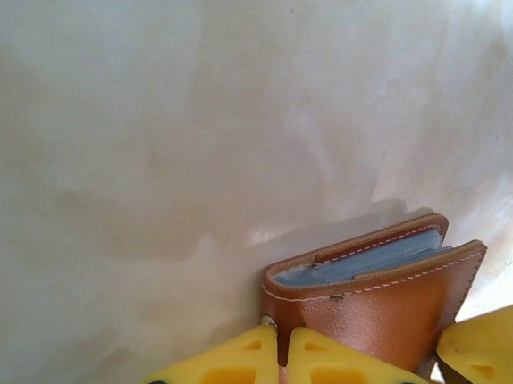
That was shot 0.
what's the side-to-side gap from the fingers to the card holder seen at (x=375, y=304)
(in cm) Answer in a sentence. My estimate is 2.5 centimeters to the right.
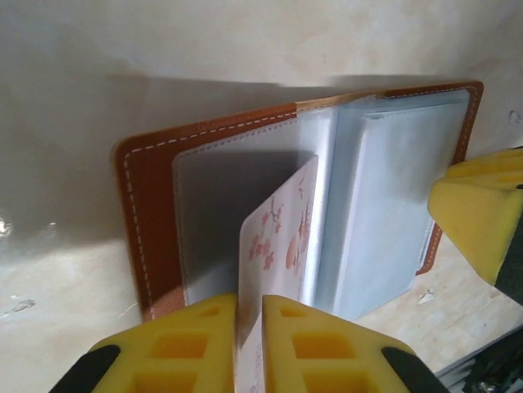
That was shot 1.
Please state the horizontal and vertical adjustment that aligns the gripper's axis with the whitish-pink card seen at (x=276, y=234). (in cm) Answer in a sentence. Translate 0.7 centimeters to the right and 1.6 centimeters up.
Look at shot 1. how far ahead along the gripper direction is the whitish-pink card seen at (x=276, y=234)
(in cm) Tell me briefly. Estimated 1.3 centimeters.
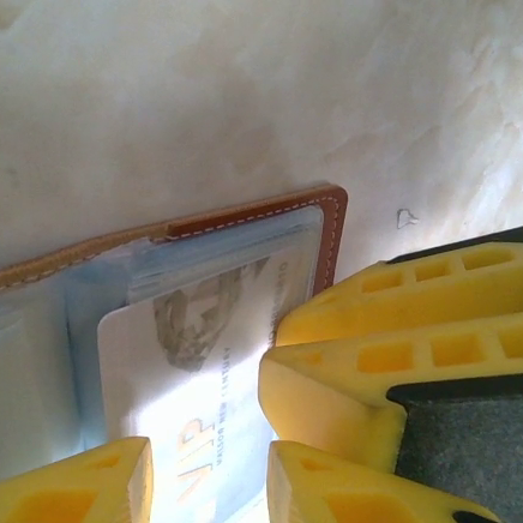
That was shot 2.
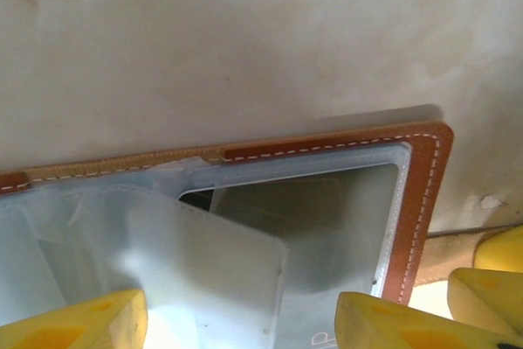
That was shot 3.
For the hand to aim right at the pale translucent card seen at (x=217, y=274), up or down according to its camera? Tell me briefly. Up, in the image.
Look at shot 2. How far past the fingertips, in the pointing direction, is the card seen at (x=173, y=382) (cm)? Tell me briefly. 1.0 centimeters from the fingertips.
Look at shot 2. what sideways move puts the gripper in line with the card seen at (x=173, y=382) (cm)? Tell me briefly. Estimate: 0.8 centimeters to the left.
